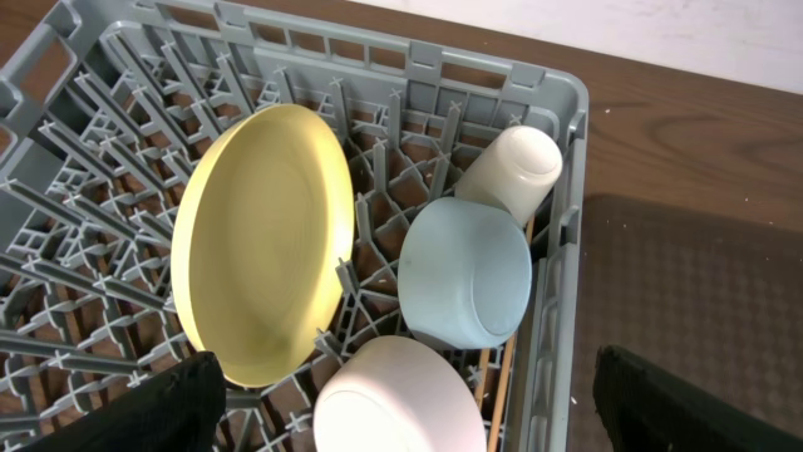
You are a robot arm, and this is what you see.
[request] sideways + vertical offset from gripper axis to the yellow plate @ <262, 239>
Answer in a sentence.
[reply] To center the yellow plate @ <262, 239> on the tool axis, the gripper moves 0.097m left and 0.058m down.
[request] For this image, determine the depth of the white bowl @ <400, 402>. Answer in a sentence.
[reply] The white bowl @ <400, 402> is at a depth of 0.233m.
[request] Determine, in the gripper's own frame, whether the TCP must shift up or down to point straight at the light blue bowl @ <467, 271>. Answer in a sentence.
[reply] In the gripper frame, pointing straight at the light blue bowl @ <467, 271> requires the gripper to move down.
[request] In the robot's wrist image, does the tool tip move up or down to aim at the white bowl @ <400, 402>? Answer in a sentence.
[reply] To be aimed dead at the white bowl @ <400, 402>, I should move in my camera view down.
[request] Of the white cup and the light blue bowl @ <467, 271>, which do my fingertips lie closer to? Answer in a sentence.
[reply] Of the two candidates, the white cup and the light blue bowl @ <467, 271>, the one nearest the TCP is the light blue bowl.
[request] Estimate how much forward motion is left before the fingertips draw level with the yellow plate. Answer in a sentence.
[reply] Measured along the approach axis, the fingertips are short of the yellow plate by 0.176m.
